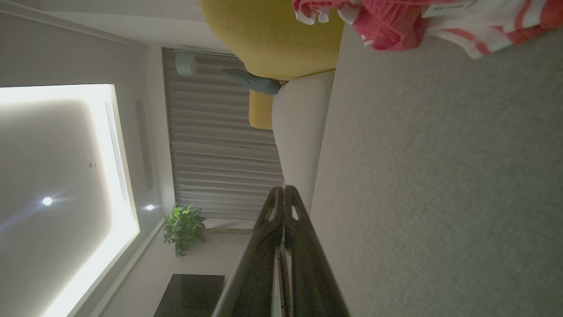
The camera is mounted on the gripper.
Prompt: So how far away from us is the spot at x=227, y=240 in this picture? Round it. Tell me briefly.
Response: Somewhere near 3.8 metres.

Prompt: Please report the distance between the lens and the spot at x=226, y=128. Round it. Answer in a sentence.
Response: That's 3.8 metres.

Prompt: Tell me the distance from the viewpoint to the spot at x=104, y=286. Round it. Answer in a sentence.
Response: It's 2.8 metres away.

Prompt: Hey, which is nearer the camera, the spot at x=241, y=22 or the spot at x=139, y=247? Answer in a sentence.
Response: I'd say the spot at x=241, y=22.

